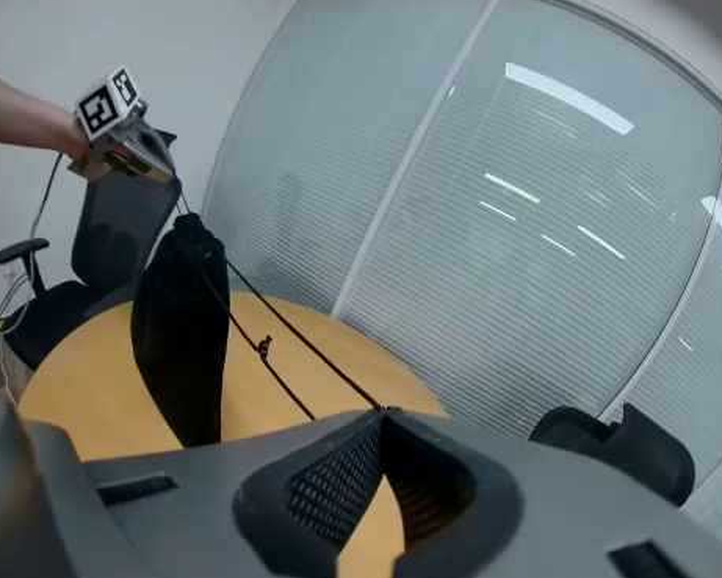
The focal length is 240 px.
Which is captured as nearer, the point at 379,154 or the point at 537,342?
the point at 537,342

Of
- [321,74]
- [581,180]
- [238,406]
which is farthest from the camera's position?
[321,74]

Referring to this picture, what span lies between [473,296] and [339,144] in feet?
2.48

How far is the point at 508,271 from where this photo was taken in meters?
0.65

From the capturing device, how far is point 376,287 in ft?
2.81

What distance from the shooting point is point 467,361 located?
74.0 centimetres

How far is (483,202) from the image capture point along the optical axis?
657 millimetres

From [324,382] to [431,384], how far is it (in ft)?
1.43

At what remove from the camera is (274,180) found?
1.00 meters

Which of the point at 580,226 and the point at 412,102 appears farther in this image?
the point at 412,102

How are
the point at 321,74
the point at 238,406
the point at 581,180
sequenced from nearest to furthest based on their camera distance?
the point at 238,406 → the point at 581,180 → the point at 321,74

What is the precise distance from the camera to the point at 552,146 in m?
0.53

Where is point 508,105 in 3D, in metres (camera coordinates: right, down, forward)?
(0.460, -0.604, 0.567)

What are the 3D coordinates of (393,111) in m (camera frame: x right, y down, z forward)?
(0.104, -0.642, 0.737)

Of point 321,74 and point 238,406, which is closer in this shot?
point 238,406

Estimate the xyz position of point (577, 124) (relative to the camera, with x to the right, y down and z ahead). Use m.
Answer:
(0.662, -0.531, 0.475)

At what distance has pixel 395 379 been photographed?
70.0 cm

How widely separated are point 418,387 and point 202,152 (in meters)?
1.54

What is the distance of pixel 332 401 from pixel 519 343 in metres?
0.60

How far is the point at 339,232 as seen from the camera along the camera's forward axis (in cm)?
89.9

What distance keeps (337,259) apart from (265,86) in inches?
39.27

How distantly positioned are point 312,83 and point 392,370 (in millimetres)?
1219

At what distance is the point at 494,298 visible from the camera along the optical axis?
678 millimetres
